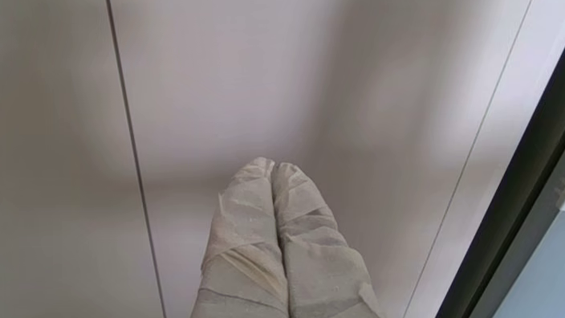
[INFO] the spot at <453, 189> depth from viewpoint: 82.0 centimeters
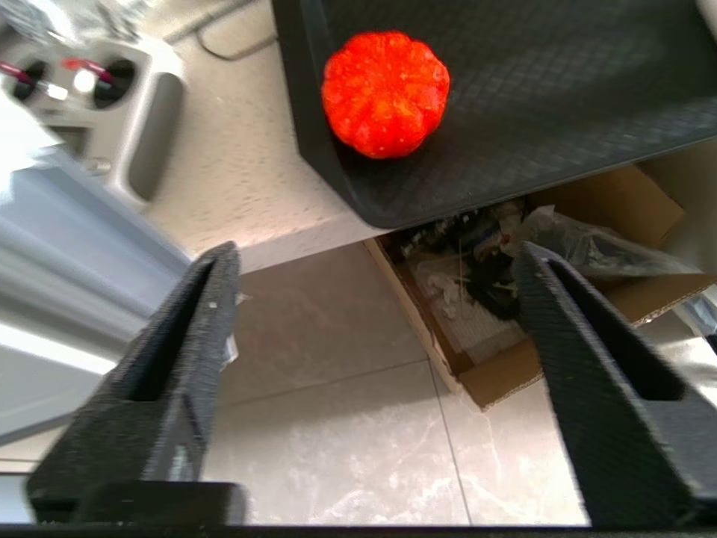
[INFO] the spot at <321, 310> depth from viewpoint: 126.2 centimeters
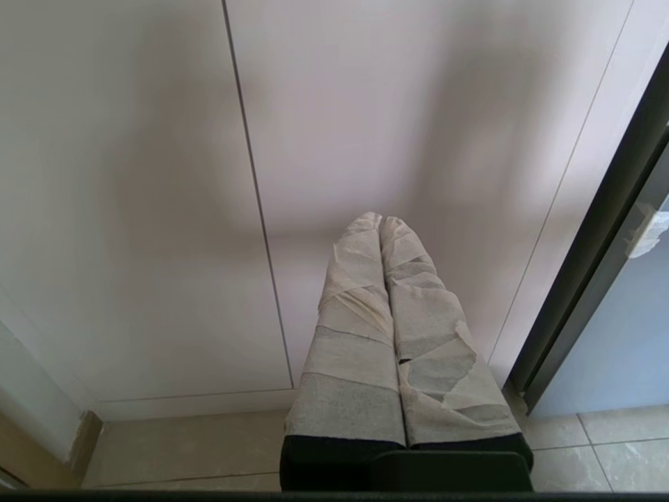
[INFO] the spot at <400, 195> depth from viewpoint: 69.5 centimeters
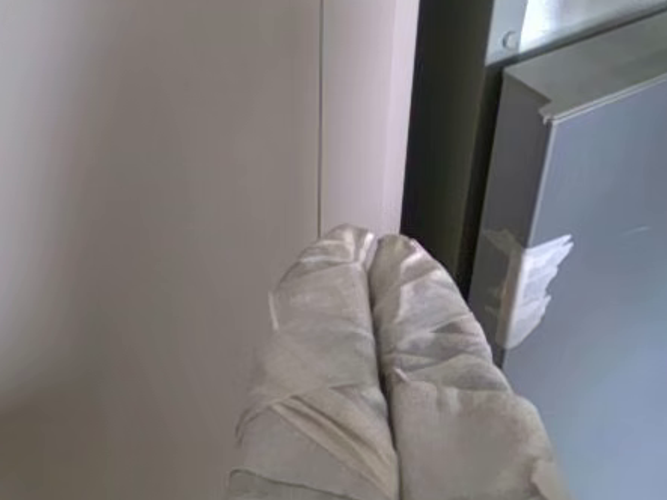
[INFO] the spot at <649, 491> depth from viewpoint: 106.9 centimeters
